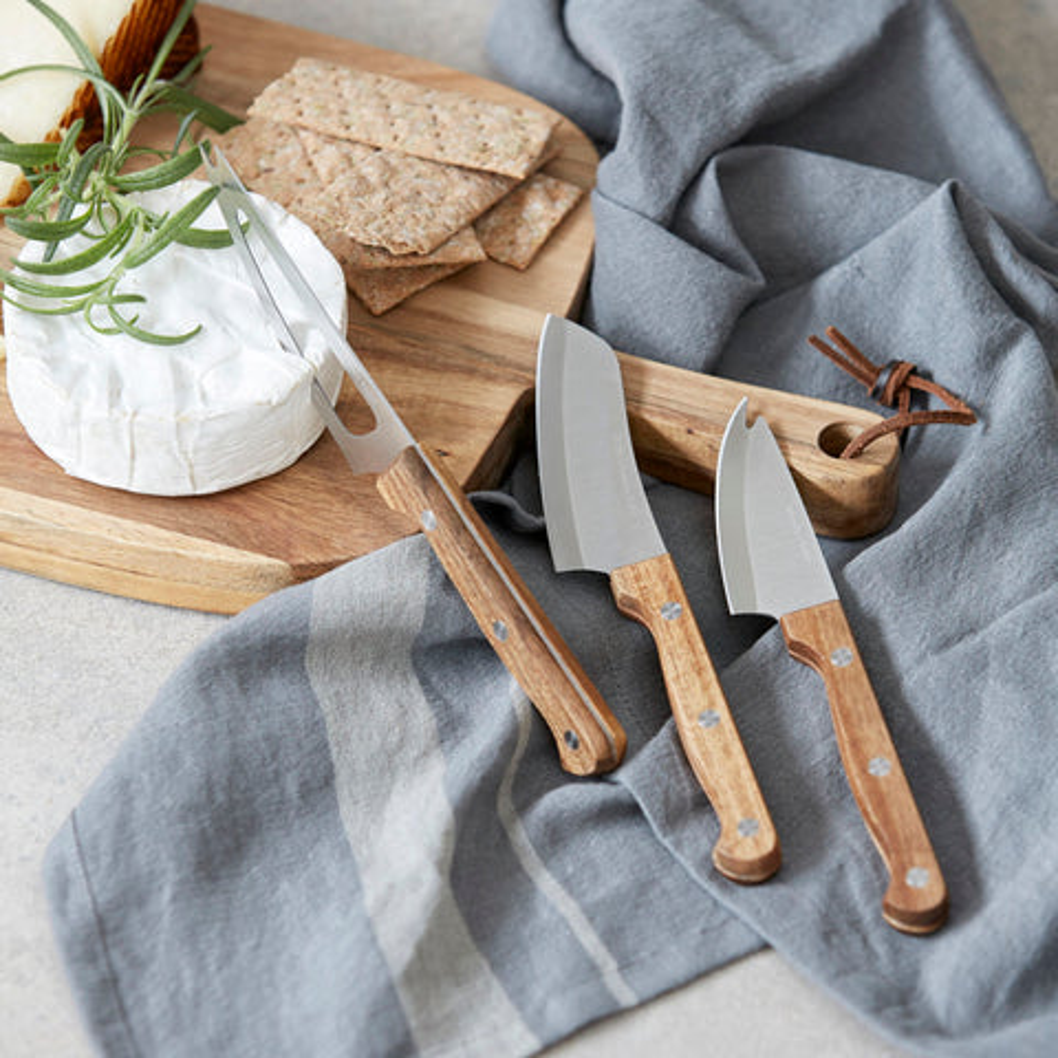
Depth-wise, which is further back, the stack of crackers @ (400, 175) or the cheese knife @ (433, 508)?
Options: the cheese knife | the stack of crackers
the stack of crackers

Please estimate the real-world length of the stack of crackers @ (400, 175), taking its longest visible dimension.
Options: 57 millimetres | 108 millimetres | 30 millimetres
108 millimetres

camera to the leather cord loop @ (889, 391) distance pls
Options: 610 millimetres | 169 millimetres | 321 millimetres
610 millimetres

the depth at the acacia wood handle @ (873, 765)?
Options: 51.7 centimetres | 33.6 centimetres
51.7 centimetres

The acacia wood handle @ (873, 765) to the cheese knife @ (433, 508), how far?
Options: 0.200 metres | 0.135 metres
0.135 metres

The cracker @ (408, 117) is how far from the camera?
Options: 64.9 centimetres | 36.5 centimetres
64.9 centimetres

